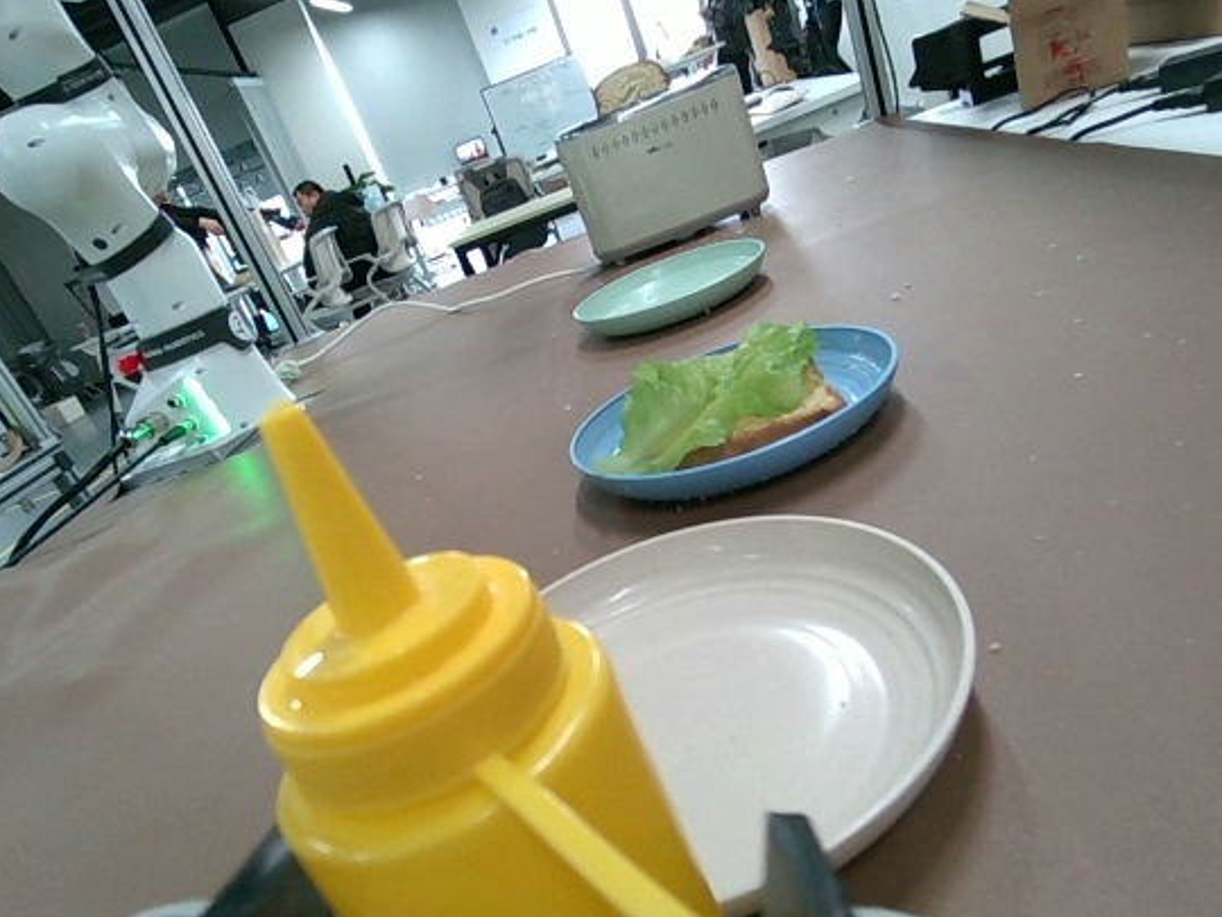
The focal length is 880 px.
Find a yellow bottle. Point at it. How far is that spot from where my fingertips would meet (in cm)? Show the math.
Where the fingertips would meet: at (554, 841), depth ≈ 16.4 cm
Yellow bottle: at (433, 666), depth ≈ 10.2 cm
Ahead = object depth − fingertip depth = 10.2 − 16.4 = -6.2 cm
Right of the fingertips ≈ -1.0 cm
Down from the fingertips ≈ -4.3 cm
Total distance = √(ahead² + right² + down²) = √((-6.2)² + (-1.0)² + (-4.3)²) = 7.6 cm
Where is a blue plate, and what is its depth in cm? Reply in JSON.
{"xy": [856, 358], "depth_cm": 52.8}
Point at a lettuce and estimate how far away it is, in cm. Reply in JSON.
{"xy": [689, 404], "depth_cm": 48.9}
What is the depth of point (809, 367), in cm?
48.8
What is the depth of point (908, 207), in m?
0.90
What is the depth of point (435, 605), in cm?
10.7
